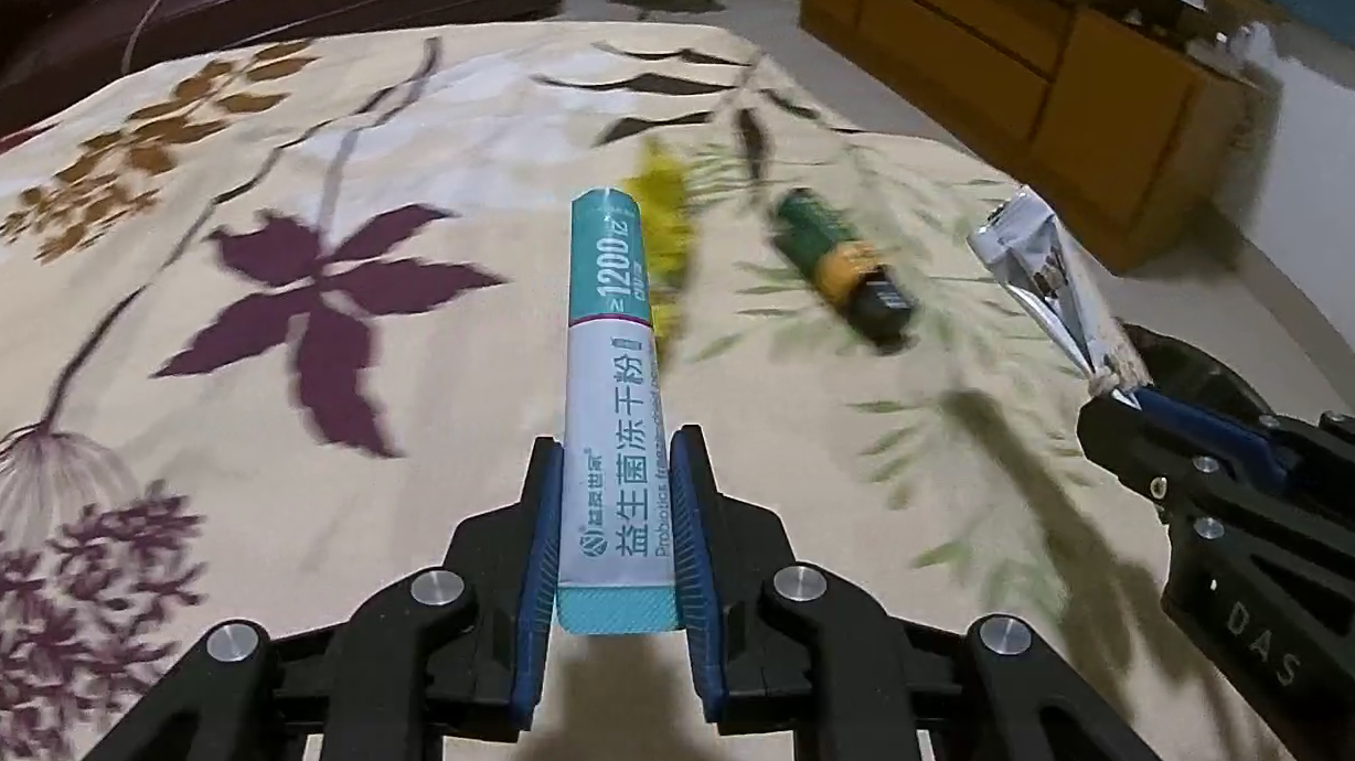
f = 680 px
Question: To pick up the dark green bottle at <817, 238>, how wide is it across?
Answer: 1.0 inches

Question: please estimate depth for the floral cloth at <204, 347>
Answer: 8.3 inches

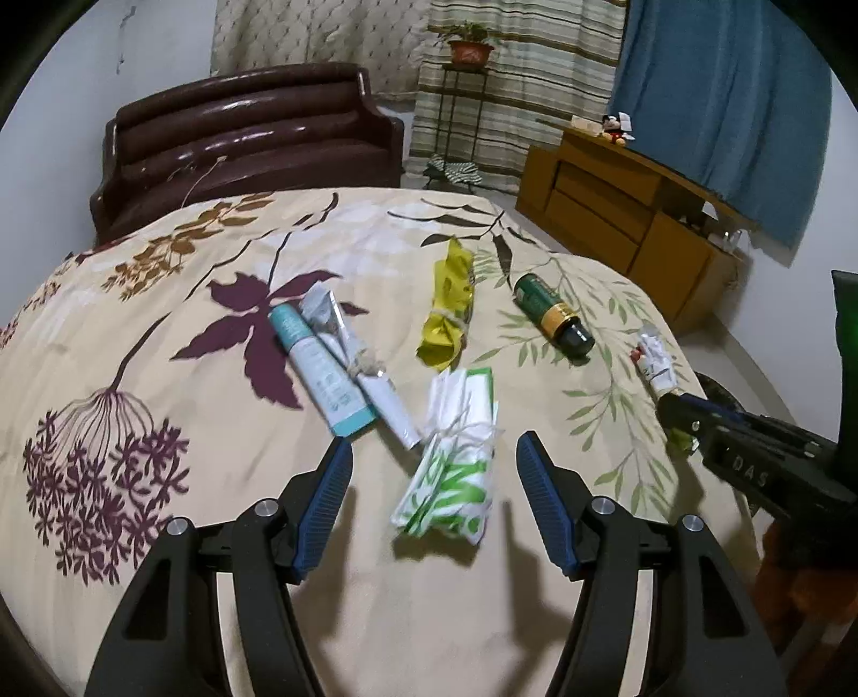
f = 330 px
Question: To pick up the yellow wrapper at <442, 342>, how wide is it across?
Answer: 0.9 inches

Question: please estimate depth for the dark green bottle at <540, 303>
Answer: 8.5 inches

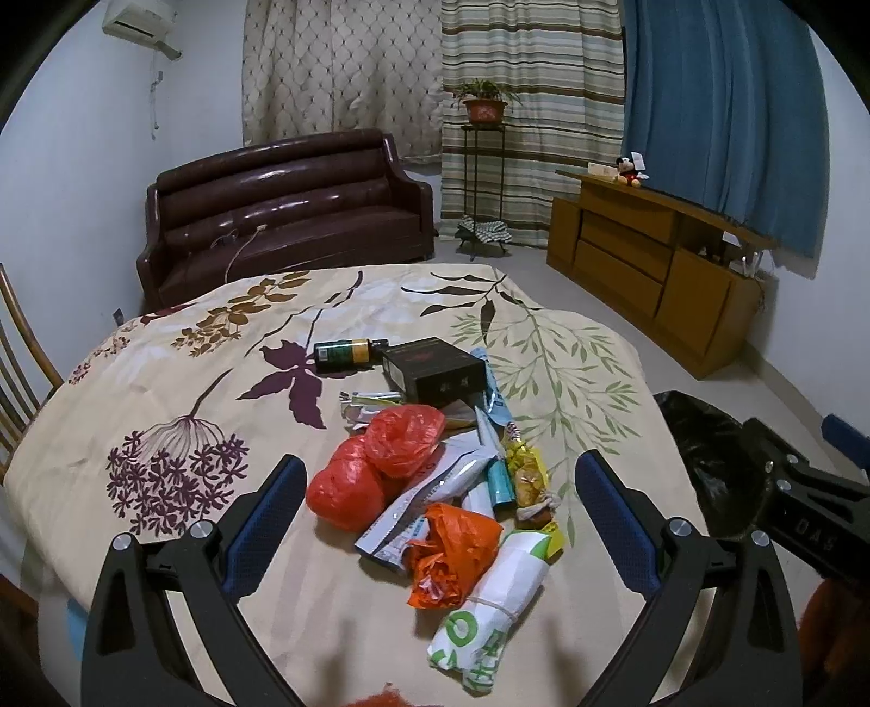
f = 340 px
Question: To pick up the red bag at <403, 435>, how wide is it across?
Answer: 1.5 inches

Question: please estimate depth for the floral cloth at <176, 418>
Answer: 9.5 inches

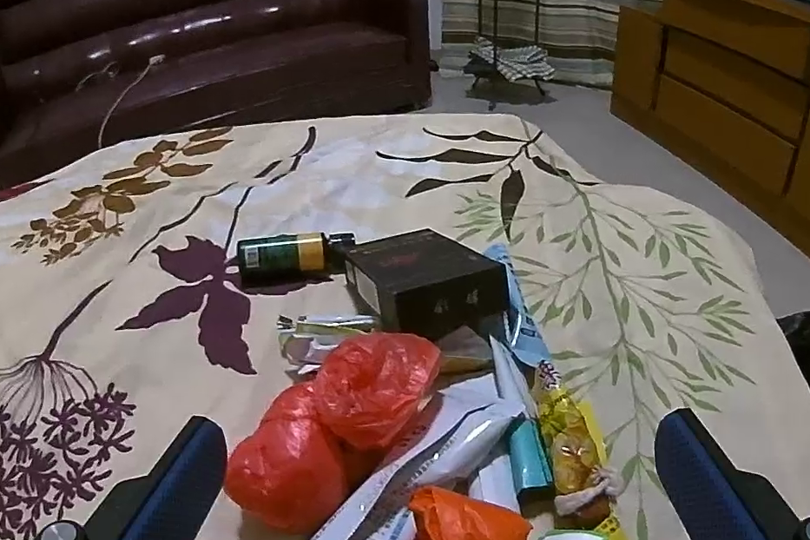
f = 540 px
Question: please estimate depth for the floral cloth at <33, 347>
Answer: 10.0 inches

